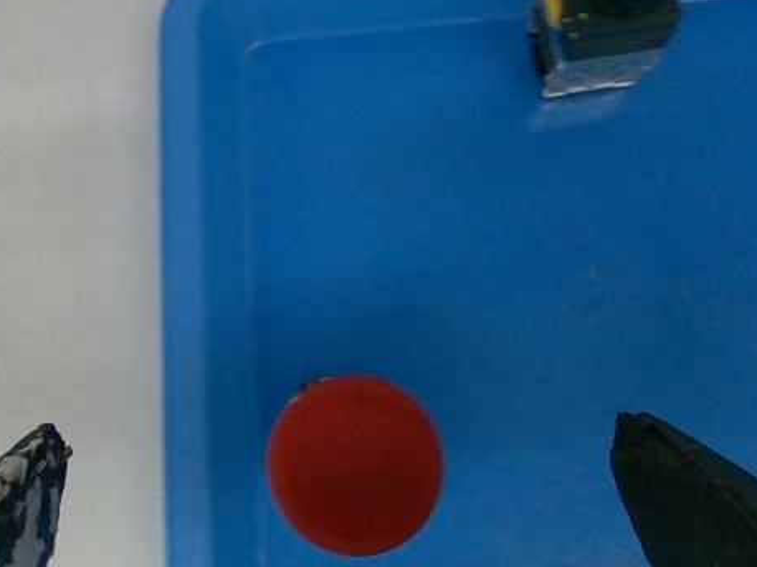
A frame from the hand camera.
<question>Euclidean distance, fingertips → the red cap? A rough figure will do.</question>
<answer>2 inches</answer>
